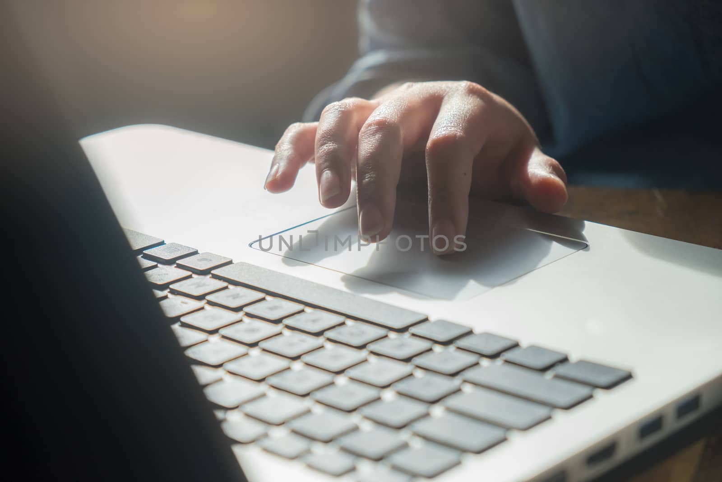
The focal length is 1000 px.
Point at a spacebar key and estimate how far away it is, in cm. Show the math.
Pixel: (319, 296)
Opposite edges: (214, 269), (423, 320)
Apparent span = √((423 - 214)² + (320 - 269)²) = 215 px
True span ≈ 8.6 cm
Distance from the camera = focal length · true span / apparent span = 1000 · 8.6 / 215 = 40.0 cm
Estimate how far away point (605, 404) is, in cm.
32.6
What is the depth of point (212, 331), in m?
0.372
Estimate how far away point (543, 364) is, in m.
0.343
